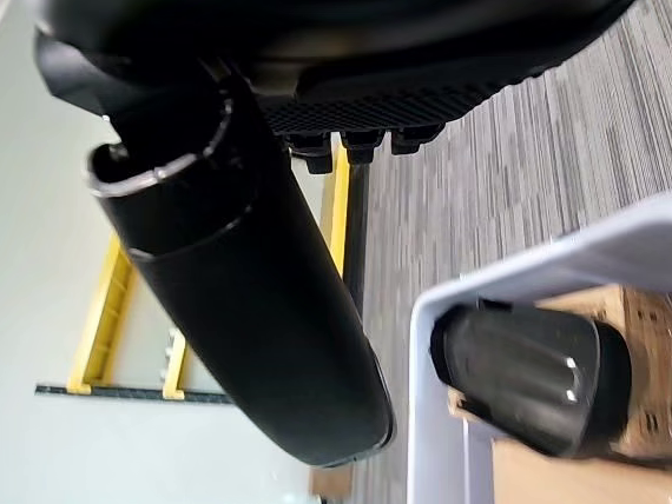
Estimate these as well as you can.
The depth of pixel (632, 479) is 312 mm.
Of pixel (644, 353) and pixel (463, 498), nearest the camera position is pixel (644, 353).
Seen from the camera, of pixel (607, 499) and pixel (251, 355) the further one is pixel (607, 499).
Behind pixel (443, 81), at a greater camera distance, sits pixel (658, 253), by 225 mm.
